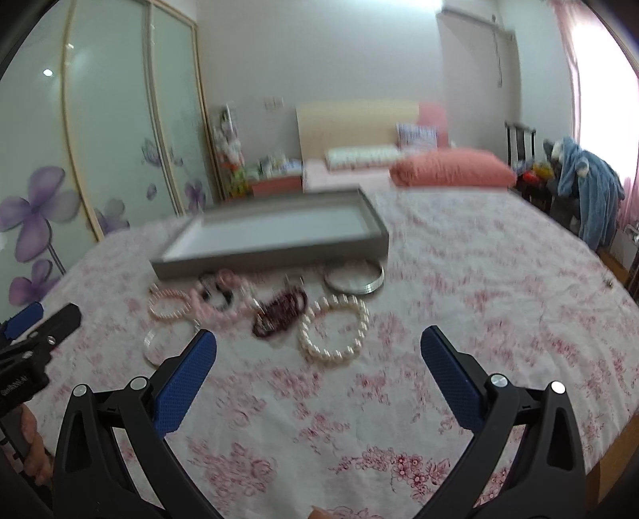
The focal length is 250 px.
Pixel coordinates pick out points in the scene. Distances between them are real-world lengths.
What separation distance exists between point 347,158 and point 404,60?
126.6cm

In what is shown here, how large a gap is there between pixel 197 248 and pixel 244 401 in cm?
27.7

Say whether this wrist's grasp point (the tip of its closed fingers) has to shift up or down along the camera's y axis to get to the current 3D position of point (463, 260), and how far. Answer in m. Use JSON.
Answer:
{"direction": "up", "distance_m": 0.034}

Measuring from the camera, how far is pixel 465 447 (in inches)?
3.85

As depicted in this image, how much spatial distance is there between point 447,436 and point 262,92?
2.488 meters

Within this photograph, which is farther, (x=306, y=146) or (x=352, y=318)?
(x=306, y=146)

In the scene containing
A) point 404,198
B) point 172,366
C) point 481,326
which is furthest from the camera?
point 404,198

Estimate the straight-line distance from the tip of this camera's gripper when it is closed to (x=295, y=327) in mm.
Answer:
86

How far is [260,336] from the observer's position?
0.663 feet

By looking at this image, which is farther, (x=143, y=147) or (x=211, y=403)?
(x=143, y=147)

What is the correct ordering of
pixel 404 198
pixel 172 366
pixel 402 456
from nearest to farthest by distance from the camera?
pixel 172 366
pixel 402 456
pixel 404 198

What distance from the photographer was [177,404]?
0.064 metres

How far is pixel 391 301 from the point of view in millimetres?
223

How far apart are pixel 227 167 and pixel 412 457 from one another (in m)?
2.370

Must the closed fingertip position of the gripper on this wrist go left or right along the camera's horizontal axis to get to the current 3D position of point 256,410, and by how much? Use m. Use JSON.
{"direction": "left", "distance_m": 0.044}

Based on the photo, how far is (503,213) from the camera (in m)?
0.365

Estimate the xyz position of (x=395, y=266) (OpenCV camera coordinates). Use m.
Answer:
(0.086, 0.009, 0.269)

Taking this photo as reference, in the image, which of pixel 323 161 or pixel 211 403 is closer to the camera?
pixel 211 403

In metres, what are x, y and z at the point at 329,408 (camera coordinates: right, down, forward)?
(0.007, 0.099, 0.142)

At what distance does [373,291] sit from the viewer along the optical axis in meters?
0.237

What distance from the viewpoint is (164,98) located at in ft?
4.033

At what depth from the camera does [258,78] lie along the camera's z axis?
5.857 ft

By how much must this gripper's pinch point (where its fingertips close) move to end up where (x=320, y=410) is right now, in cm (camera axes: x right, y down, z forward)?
(0.0, 6.4, 1.2)

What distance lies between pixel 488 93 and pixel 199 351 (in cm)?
318.2

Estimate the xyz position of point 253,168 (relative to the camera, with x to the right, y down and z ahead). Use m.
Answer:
(-0.629, -0.862, 2.184)

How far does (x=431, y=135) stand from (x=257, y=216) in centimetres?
219.5

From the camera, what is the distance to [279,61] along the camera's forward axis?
1706 mm
